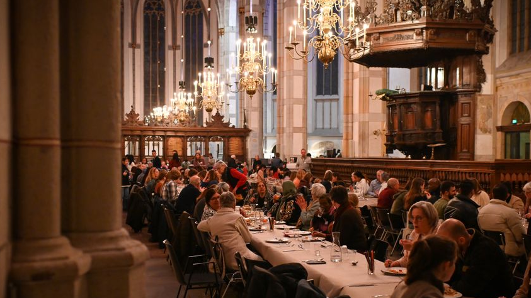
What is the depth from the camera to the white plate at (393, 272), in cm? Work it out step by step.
Edge pixels: (380, 270), (406, 271)
Actual size across the line of sight ≈ 19.7 cm
Apparent size = √((406 - 380)² + (271 - 270)²) = 26 px
Focal length ≈ 550 px
Distance from the camera = focal length · actual size / apparent size = 550 · 19.7 / 26 = 416.7 cm
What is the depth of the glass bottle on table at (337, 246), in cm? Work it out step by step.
Edge pixels: (336, 231), (336, 262)
Actual size across the line of sight ≈ 26.6 cm
Apparent size = 262 - 231 = 31 px
Distance from the camera = focal length · actual size / apparent size = 550 · 26.6 / 31 = 471.9 cm
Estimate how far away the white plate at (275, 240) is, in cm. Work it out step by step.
Edge pixels: (265, 240), (288, 240)
Actual size across the line of sight ≈ 25.0 cm
Apparent size = 288 - 265 = 23 px
Distance from the camera = focal length · actual size / apparent size = 550 · 25.0 / 23 = 597.8 cm
